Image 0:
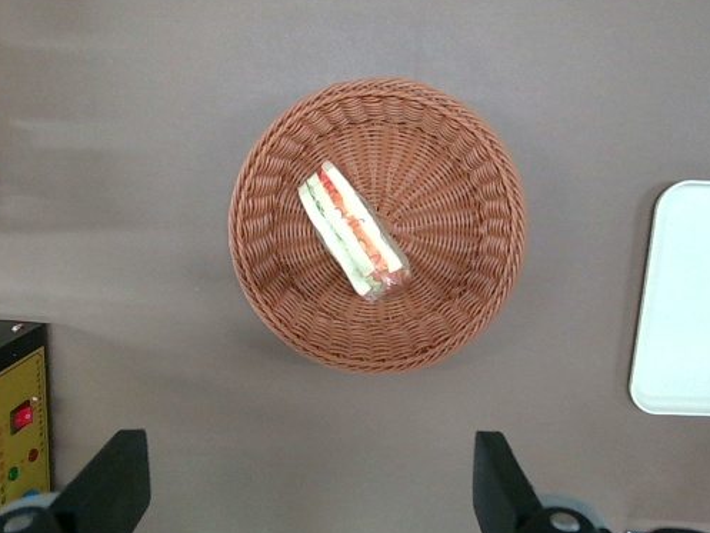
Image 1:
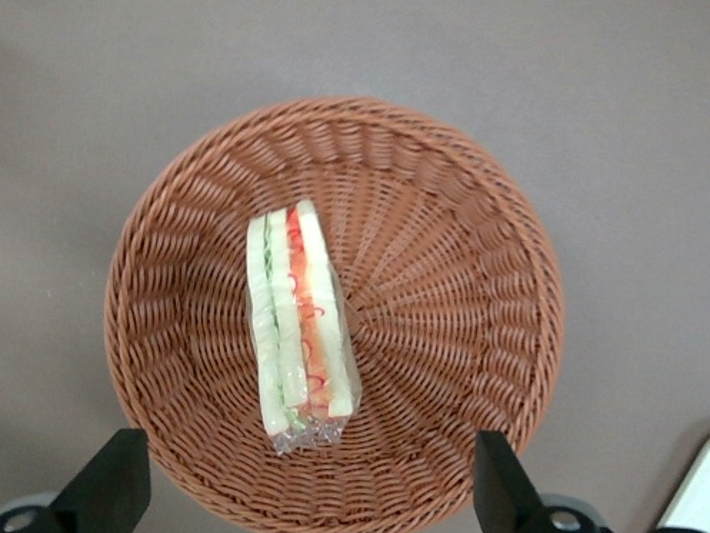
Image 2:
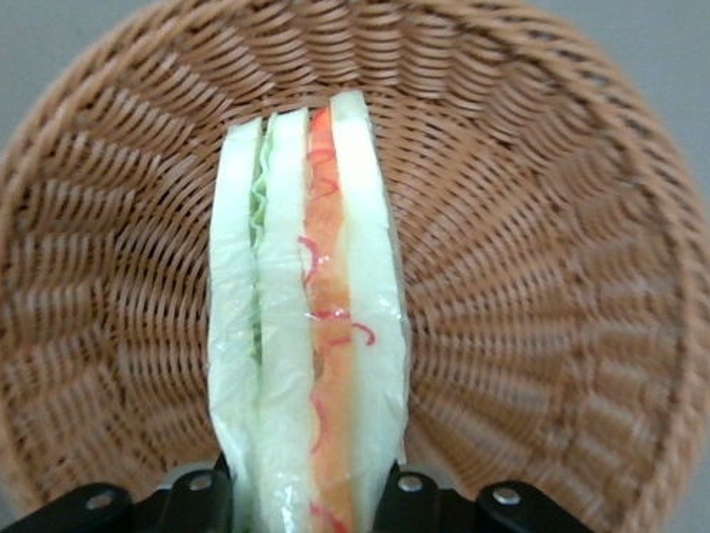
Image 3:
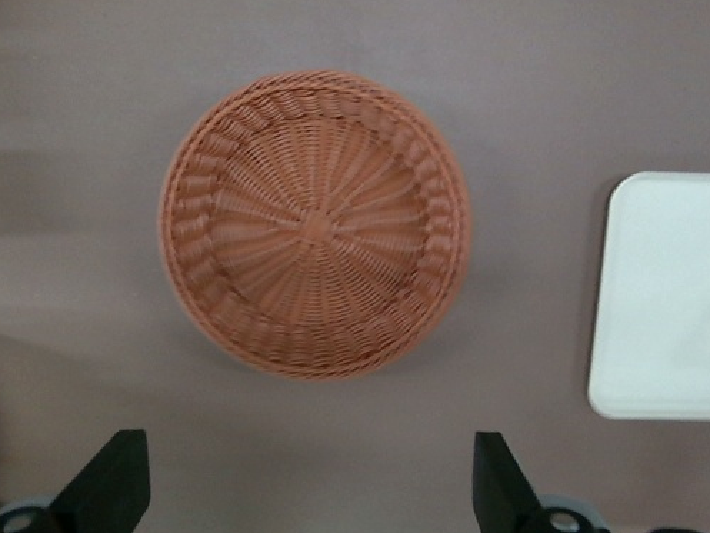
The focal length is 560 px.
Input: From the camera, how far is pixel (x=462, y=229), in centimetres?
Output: ~51.4 centimetres
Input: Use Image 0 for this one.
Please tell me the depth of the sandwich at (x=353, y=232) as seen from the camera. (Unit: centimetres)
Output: ~49.9 centimetres
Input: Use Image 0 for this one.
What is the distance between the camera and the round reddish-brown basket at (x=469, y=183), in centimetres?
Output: ~57.4 centimetres
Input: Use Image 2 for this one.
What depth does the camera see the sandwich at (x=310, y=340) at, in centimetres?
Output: ~14.0 centimetres
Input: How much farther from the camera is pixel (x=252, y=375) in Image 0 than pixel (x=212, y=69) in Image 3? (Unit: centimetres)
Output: 9.4 centimetres
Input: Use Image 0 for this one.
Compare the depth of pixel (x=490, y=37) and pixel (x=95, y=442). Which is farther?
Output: Pixel (x=95, y=442)
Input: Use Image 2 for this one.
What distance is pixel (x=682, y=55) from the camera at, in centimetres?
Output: ~24.9 centimetres
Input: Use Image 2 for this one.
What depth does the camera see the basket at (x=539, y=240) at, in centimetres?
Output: ~24.6 centimetres
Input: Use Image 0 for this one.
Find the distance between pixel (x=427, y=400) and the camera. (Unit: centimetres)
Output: ~64.1 centimetres
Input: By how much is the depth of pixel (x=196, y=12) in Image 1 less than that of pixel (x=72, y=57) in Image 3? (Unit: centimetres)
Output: 16.4 centimetres
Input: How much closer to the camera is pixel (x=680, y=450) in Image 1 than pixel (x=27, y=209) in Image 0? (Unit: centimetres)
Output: 18.0 centimetres
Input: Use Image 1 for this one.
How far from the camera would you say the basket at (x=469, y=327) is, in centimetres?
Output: ~39.7 centimetres
